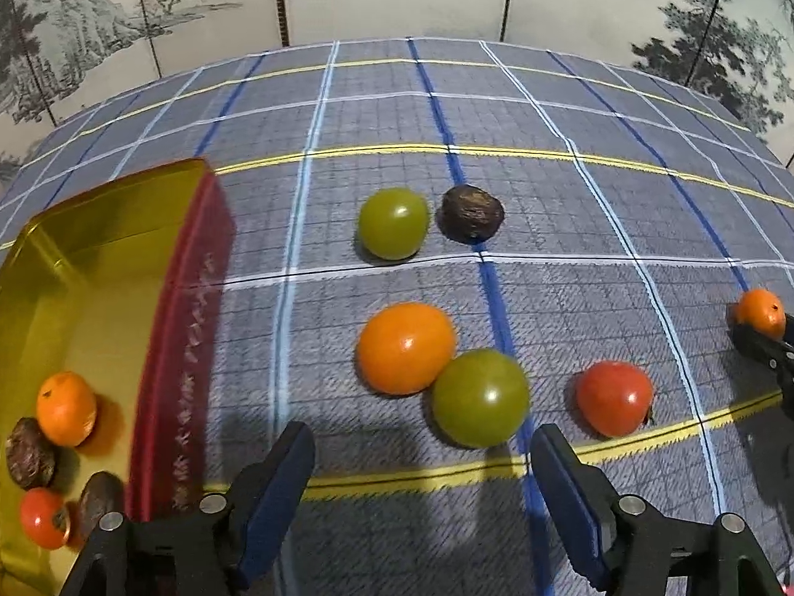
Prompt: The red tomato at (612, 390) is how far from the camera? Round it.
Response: It's about 14 cm away.

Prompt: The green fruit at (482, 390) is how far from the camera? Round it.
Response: It's about 13 cm away.

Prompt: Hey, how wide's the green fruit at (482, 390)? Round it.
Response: 4 cm or so.

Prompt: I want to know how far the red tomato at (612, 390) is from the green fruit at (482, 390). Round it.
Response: It's about 6 cm.

